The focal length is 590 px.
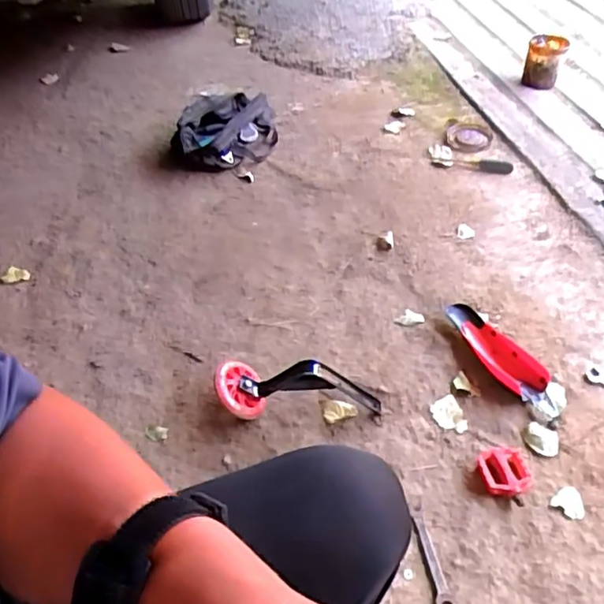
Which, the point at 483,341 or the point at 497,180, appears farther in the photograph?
the point at 497,180

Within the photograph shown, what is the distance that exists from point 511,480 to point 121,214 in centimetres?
101.9

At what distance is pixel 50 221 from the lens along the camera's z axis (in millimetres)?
1402

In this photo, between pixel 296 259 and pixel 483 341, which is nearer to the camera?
pixel 483 341

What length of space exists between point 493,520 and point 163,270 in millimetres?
841

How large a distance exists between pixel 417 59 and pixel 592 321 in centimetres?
117.9

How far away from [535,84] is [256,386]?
1.30 m

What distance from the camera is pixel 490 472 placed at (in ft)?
3.09

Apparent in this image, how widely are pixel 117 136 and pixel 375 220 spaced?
0.80 meters

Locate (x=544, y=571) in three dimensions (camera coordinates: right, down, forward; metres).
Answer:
(0.351, 0.390, 0.847)

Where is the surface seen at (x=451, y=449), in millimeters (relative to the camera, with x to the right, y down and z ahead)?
(253, 251, 992)

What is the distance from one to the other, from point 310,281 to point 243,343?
21.9 cm

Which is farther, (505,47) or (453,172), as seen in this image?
(505,47)

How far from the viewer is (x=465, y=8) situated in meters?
2.32

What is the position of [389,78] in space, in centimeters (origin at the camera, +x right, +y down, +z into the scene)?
(29.2, -74.3, 194.6)

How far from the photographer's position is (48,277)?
1.28m

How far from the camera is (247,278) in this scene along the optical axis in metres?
1.29

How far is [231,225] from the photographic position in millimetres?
1436

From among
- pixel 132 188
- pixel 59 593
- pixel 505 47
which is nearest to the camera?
pixel 59 593

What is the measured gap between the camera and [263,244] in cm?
136.6

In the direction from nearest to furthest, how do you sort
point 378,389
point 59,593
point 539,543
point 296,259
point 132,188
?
1. point 59,593
2. point 539,543
3. point 378,389
4. point 296,259
5. point 132,188

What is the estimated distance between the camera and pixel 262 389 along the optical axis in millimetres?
1016

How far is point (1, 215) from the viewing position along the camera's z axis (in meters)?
1.42
